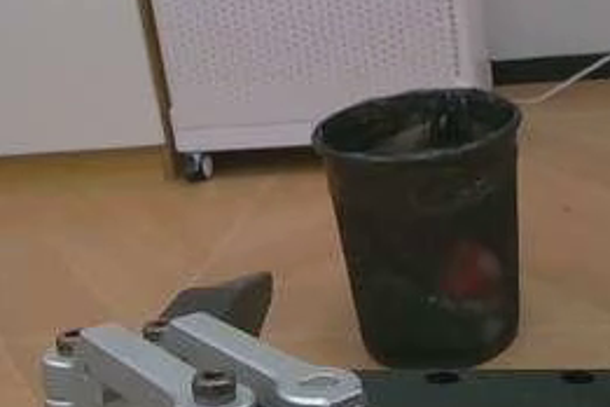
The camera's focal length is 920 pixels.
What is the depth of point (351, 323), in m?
1.14
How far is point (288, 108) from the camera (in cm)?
162.8
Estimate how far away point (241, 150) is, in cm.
181.2
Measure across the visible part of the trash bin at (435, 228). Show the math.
Real size ≈ 19.5 cm
Edge pixels: (340, 228), (517, 228)
Size in the image = 517 − 340 = 177 px
